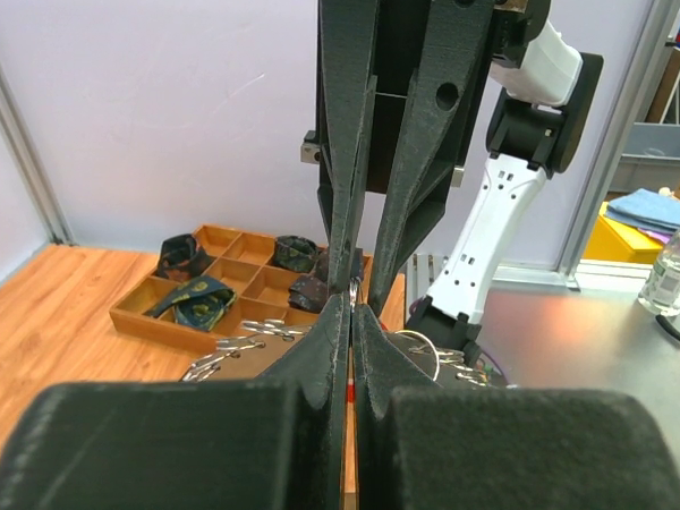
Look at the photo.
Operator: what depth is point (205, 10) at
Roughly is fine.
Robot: It's 0.66 m away.
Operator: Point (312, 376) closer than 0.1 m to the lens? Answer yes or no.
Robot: yes
